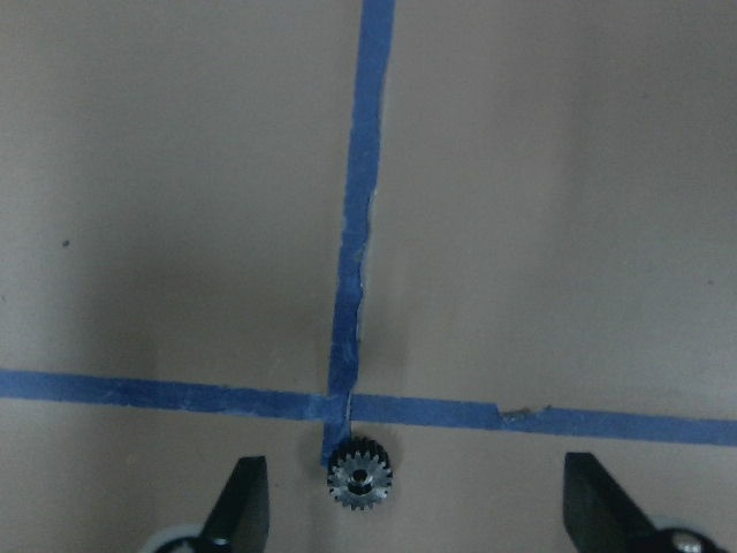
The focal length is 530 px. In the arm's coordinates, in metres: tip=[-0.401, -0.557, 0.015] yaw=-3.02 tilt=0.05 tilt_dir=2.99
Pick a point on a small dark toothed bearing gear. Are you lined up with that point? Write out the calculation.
Small dark toothed bearing gear: at (359, 469)
Spot straight below the gripper: (403, 432)
Error right in the image ≈ -0.015 m
Error up in the image ≈ -0.009 m
Image right, in the arm's axes = (cos(yaw), sin(yaw)) = (cos(-3.02), sin(-3.02)) = (-0.993, -0.121)
Image up, in the arm's axes = (-sin(yaw), cos(yaw)) = (0.121, -0.993)
Move = error right × image right + error up × image up = -0.015 × (-0.993, -0.121) + (-0.009) × (0.121, -0.993) = (0.014, 0.011) m
Target = tip + move = (-0.401, -0.557) + (0.014, 0.011) = (-0.387, -0.546) m
Distance to move = √(0.014² + 0.011²) = 0.018 m
Lined up (within 0.02 m)? 0.018 < 0.02, so yes
